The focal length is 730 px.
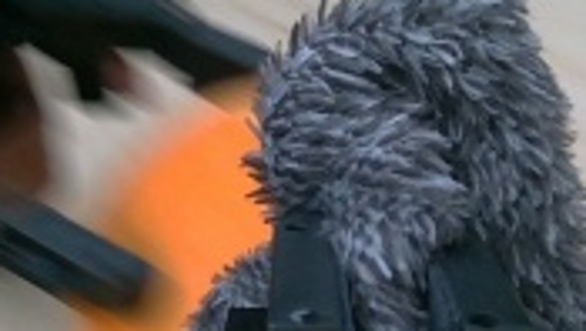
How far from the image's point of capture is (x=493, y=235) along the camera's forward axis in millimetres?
93

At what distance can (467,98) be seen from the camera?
9.3 cm

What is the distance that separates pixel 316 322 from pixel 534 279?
0.113 ft

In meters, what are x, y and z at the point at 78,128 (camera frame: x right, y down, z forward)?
(-0.122, -0.021, 0.420)

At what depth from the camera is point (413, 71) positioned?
0.09 metres

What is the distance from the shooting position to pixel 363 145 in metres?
0.09

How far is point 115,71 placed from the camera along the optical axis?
8.95 inches

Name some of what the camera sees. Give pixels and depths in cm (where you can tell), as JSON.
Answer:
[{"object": "cloth", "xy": [426, 128], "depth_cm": 9.2}, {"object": "orange ball", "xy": [172, 229]}]

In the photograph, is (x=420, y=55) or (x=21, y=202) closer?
(x=420, y=55)

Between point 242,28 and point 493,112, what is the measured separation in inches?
15.08

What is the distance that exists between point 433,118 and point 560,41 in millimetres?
283

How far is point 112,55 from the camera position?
21.8 cm

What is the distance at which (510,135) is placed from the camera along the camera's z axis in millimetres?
92

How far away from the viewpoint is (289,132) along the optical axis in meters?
0.09

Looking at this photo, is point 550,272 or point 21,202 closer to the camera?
point 550,272

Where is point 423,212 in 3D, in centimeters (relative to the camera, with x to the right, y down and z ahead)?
(1.6, 0.6, 8.7)
